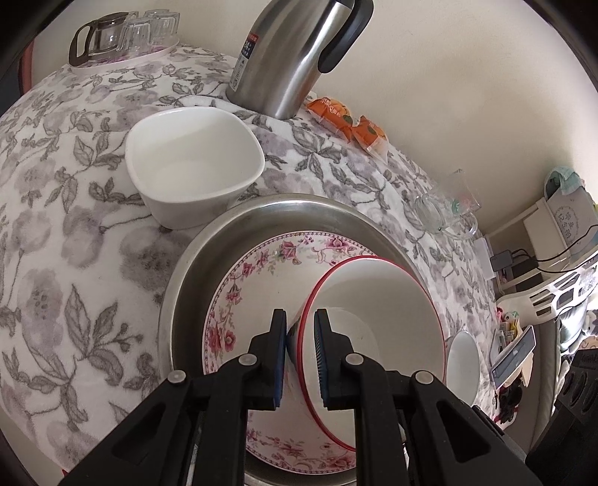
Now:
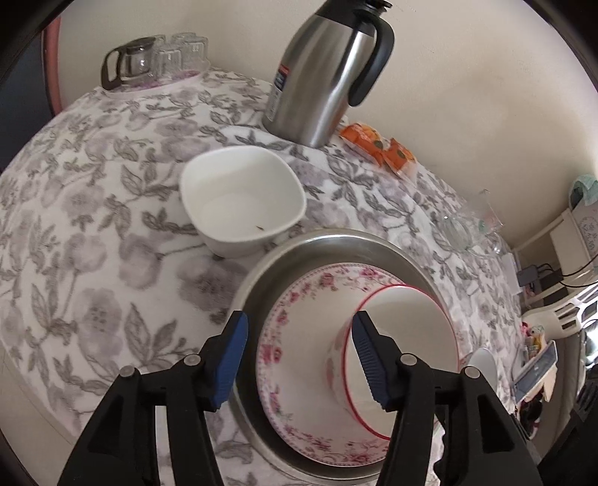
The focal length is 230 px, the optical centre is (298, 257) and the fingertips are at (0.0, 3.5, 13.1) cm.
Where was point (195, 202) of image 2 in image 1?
[143, 168]
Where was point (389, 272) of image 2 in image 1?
[361, 244]
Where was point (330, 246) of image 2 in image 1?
[292, 212]
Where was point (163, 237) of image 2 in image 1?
[108, 209]
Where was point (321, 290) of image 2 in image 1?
[281, 262]
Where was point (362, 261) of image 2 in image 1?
[329, 231]
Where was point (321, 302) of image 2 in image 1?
[281, 277]
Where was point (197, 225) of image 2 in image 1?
[140, 188]
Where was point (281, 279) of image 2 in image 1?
[233, 249]
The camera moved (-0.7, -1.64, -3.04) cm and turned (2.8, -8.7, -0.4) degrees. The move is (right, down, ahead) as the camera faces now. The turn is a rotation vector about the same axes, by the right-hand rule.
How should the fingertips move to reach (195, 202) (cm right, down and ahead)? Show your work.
Match in image 1: (143, 168)
Lens distortion: too large to triangulate
Depth ≈ 22.0 cm
Right of the camera ≈ -10.8 cm
Down from the camera ≈ -5.7 cm
Offset = (right, down, depth) - fingertips = (-10.8, -5.7, 22.0) - (0.0, 3.5, 13.1) = (-10.8, -9.2, 8.9) cm
Would closing now pinch that exact spot? no
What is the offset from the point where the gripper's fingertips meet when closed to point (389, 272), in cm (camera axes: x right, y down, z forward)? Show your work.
Match in image 1: (361, 244)
Lens distortion: too large to triangulate
Depth ≈ 22.7 cm
Right of the camera ≈ 9.6 cm
Down from the camera ≈ 1.6 cm
Offset = (right, down, depth) - fingertips = (9.6, 1.6, 22.7) - (0.0, 3.5, 13.1) = (9.6, -1.9, 9.6) cm
Would closing now pinch that exact spot? no
